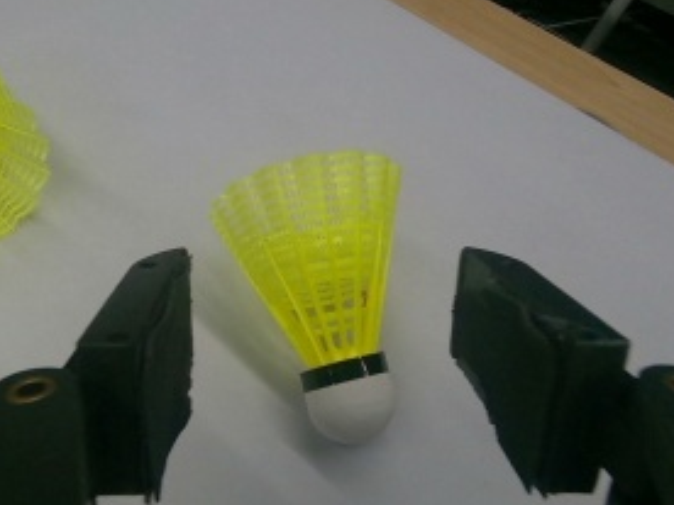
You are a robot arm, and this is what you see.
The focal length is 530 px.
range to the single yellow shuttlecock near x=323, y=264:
0.152 m
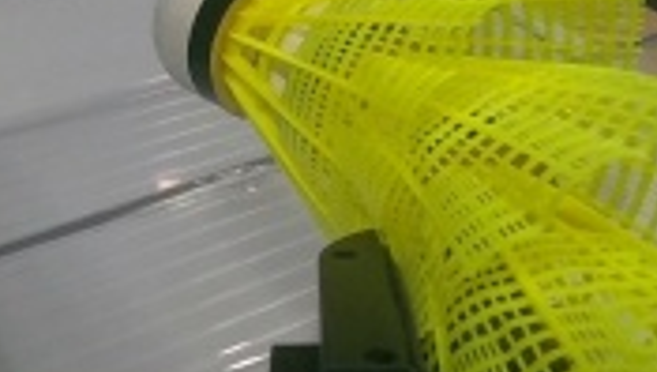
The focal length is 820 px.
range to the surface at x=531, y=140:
0.085 m
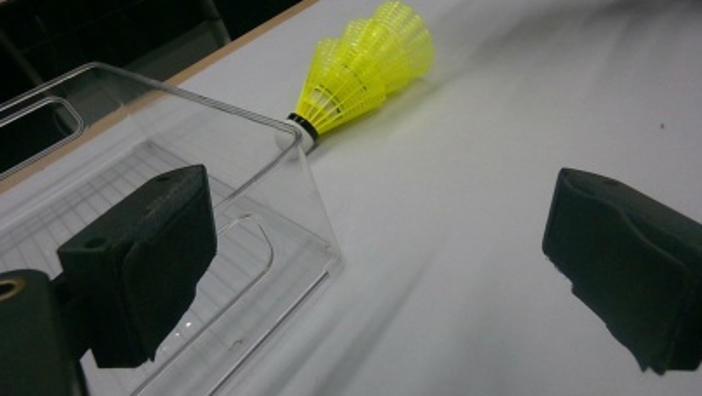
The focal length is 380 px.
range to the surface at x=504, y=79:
0.293 m
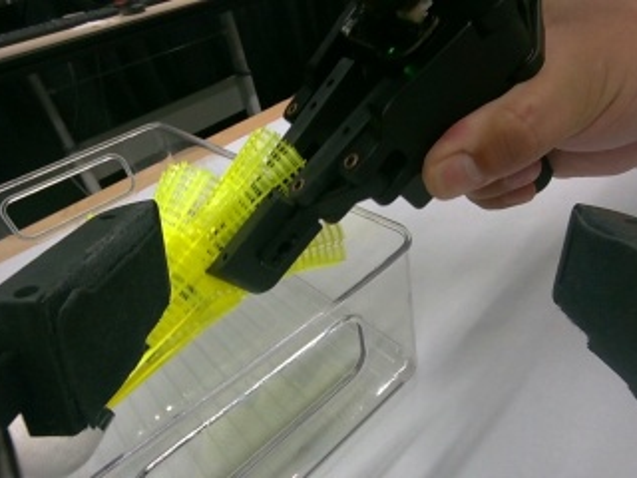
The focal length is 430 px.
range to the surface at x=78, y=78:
1.553 m
